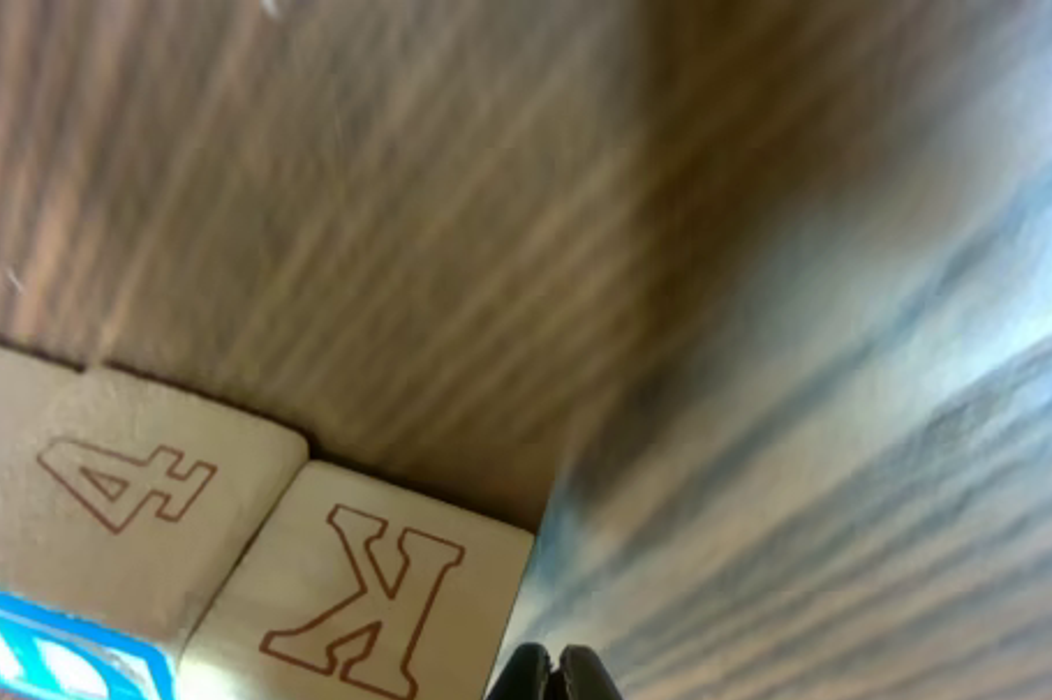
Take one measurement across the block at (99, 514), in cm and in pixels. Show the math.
Real size ≈ 4.2 cm
Edges: (29, 694), (151, 382)
Apparent size = sqrt((151 - 29)^2 + (694 - 382)^2) = 335 px
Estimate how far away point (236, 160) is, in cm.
7.2
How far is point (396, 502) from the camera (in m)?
0.093
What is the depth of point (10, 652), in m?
0.088
